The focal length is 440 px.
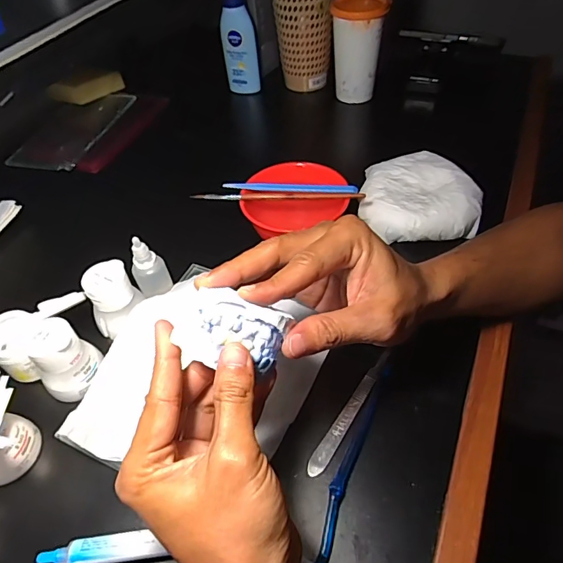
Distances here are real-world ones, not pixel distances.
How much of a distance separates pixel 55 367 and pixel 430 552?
0.301 meters

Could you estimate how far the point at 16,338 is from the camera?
346 millimetres

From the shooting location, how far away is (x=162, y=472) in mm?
222

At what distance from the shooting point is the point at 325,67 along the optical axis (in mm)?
679

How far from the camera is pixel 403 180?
1.558 ft

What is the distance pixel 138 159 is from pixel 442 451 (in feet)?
1.772

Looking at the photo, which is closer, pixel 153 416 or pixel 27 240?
pixel 153 416

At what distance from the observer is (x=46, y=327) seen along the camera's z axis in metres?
0.346

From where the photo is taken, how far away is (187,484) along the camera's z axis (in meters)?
0.213

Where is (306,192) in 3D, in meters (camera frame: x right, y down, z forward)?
(0.025, -0.090, 0.448)

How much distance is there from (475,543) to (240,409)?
18.4 centimetres

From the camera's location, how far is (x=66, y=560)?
28.1 cm

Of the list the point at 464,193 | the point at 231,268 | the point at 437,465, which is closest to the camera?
the point at 231,268

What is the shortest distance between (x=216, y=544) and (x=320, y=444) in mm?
145

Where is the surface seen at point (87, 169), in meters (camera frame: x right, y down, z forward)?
(-0.261, -0.150, 0.597)

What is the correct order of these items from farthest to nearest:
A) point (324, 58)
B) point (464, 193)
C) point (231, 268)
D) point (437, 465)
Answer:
point (324, 58), point (464, 193), point (437, 465), point (231, 268)

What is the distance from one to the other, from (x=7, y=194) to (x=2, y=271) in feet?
0.324

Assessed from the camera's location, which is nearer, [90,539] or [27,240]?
[90,539]

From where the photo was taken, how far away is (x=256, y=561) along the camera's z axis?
197mm

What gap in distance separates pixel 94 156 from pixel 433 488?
572 millimetres

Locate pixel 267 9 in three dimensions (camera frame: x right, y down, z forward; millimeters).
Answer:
(-21, -411, 674)

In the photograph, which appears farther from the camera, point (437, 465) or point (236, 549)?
point (437, 465)

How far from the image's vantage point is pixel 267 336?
25.3 cm
